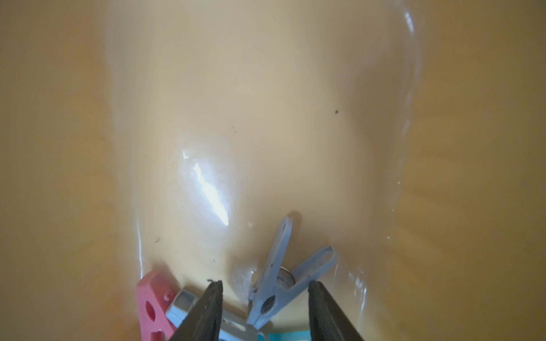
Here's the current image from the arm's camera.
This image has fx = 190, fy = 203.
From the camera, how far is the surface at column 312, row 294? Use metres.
0.09 meters
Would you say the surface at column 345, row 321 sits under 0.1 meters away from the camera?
yes
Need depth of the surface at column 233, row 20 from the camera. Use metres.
0.08 meters
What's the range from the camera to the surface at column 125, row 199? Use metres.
0.10 meters
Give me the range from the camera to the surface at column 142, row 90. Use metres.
0.09 meters
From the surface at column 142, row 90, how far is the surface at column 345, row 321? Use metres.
0.13 meters
